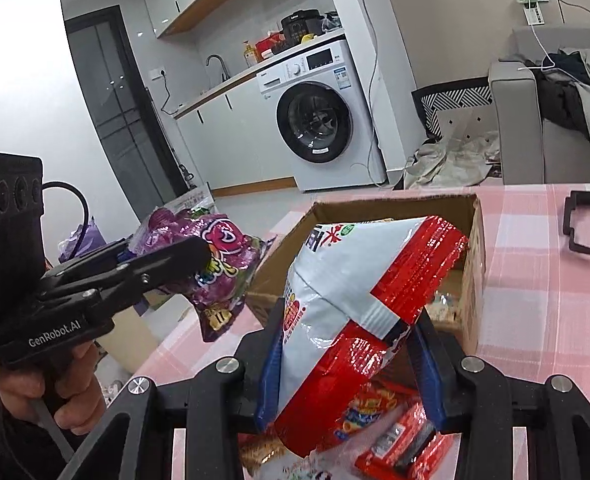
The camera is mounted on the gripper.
Looking at this photo, what's the depth of the point at (546, 214)?
About 0.374 meters
Distance of the point at (542, 63) from camera < 0.7 meters? (yes/no)
No
Assess if the point at (308, 219) is at a larger distance from the camera than the point at (454, 472). (yes/no)
Yes
Please report the distance between the lens and the point at (409, 28).
About 1.908 meters
Please estimate how far the point at (152, 451) lies from the point at (409, 28).
About 2.685 meters
